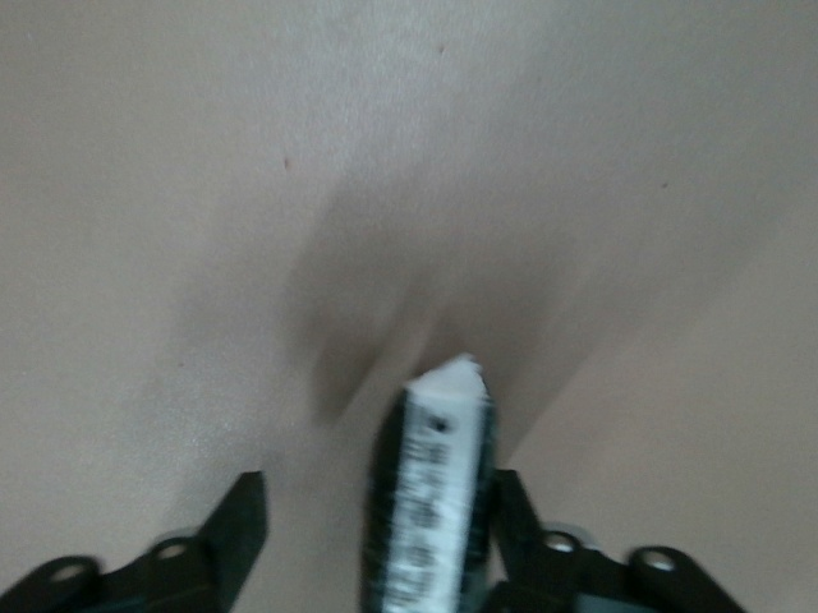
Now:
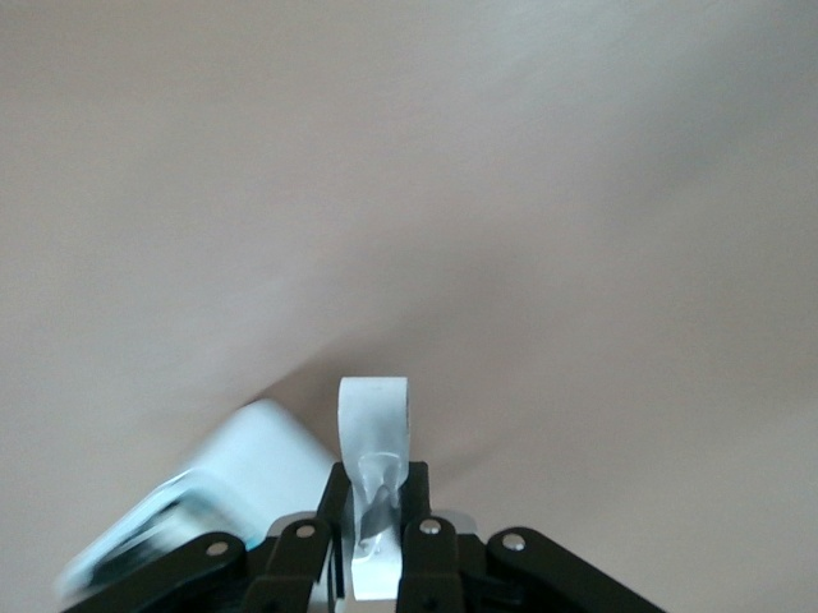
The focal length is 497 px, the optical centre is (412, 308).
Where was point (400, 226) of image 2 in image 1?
out of view
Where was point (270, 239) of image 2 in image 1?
out of view
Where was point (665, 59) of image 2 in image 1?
[234, 308]
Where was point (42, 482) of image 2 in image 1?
out of view
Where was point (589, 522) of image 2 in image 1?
out of view
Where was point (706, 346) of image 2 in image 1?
out of view
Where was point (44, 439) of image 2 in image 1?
out of view
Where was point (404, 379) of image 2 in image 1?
moved
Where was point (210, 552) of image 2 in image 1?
on the gripper
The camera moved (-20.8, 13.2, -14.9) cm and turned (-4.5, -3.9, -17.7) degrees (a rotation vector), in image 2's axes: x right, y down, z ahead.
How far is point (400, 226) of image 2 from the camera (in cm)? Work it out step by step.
Match in image 1: out of view, so can't triangulate
Depth by eye: about 36.9 cm
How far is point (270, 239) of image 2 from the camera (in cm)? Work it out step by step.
Match in image 1: out of view, so can't triangulate
Depth by eye: about 38.1 cm
